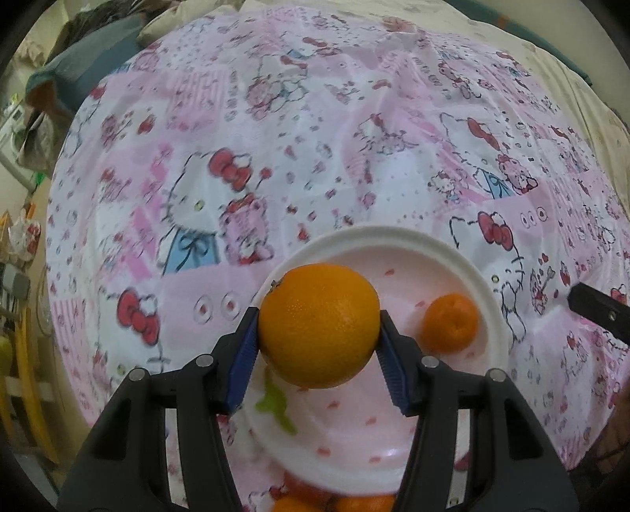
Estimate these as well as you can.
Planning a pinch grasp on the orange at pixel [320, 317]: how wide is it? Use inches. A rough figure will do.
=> ~2 in.
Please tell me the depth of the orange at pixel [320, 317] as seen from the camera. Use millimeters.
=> ~92 mm.
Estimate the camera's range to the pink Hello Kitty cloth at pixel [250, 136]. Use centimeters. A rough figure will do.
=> ~23 cm.
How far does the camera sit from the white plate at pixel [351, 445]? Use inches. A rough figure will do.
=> ~5 in.
